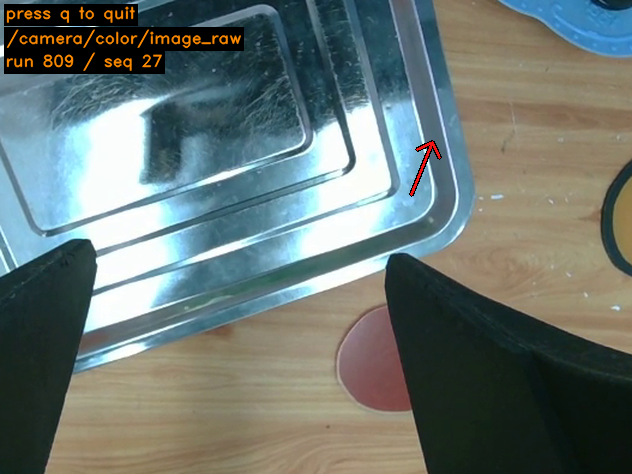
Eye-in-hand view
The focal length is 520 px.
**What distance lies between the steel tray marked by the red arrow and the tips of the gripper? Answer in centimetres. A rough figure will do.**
21 centimetres

